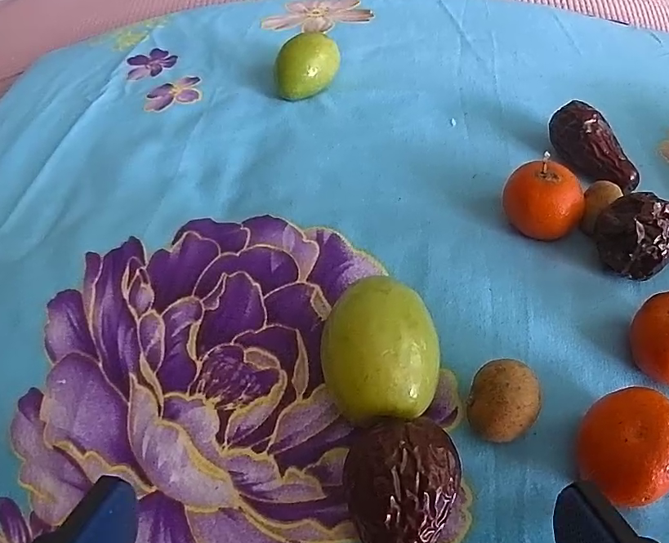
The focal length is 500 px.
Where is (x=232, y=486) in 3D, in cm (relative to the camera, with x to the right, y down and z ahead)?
(-3.4, 7.0, 15.2)

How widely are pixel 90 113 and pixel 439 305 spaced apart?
27.6 cm

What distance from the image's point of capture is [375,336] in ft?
0.498

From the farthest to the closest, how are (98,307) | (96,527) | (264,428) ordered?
(98,307), (264,428), (96,527)

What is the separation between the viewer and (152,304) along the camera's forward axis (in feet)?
0.659

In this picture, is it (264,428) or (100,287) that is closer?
(264,428)

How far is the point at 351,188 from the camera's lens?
0.775 ft

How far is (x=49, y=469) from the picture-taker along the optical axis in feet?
0.523

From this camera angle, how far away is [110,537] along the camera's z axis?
87mm

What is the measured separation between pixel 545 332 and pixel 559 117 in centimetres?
12.2

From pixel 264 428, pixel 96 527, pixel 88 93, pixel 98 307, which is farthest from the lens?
pixel 88 93

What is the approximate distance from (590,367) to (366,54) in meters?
0.253

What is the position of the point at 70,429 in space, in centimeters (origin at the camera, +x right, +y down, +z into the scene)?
(-10.3, 5.9, 16.8)

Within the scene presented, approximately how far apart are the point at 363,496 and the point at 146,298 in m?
0.126

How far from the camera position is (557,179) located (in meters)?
0.194

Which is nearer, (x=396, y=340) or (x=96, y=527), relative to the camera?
(x=96, y=527)

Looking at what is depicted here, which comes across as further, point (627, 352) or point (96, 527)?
point (627, 352)

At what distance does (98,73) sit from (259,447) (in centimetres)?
33.9

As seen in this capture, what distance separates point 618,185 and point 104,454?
258 millimetres

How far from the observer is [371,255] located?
208 mm

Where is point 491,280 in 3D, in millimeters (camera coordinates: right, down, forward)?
(63, 3, 194)

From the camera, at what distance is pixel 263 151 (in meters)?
0.262

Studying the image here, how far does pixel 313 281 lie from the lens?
0.656ft
